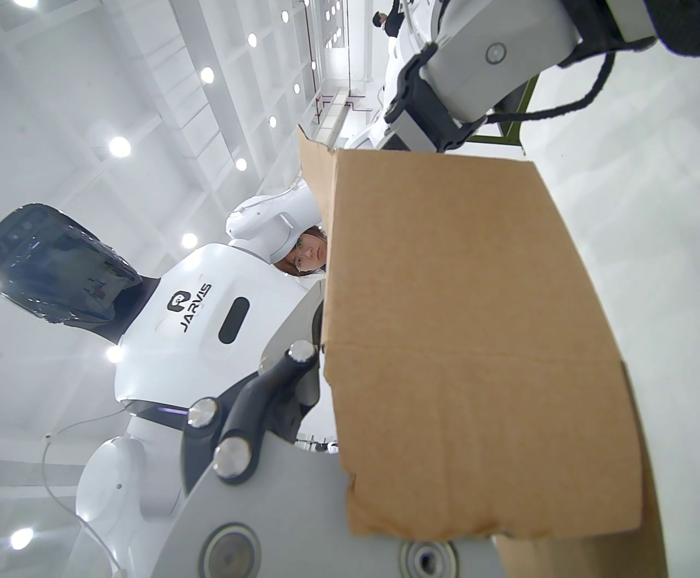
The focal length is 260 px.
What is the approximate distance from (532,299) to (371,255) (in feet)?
0.148

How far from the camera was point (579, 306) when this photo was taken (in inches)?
2.55

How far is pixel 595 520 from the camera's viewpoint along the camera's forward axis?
0.044 m

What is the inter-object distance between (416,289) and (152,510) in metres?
0.444

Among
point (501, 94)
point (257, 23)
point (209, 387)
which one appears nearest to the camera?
point (501, 94)

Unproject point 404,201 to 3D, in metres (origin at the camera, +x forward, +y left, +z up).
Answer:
(0.085, -0.021, 0.024)

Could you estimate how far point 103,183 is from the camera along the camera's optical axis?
340.9 centimetres

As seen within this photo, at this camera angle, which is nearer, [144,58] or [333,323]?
[333,323]

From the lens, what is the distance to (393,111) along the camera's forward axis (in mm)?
125

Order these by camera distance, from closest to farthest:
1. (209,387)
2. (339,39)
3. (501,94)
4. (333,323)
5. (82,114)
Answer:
(333,323) → (501,94) → (209,387) → (82,114) → (339,39)

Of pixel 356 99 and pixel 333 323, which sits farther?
pixel 356 99

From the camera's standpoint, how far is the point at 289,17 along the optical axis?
531.5 centimetres

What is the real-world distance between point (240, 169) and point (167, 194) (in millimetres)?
1567

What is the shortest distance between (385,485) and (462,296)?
4.6 centimetres

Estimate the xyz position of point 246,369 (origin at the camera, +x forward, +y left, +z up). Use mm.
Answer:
(350, 130, -131)

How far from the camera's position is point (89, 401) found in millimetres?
3216

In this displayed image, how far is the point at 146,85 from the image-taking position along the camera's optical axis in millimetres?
3588

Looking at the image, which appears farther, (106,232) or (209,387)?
(106,232)

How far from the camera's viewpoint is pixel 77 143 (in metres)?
3.078

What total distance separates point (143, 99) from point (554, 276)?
5329 mm

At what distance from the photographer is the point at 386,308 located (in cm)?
6.6

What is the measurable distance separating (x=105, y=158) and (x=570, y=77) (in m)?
4.884

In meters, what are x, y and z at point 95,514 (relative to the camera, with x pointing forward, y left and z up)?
(0.261, 0.287, -0.284)
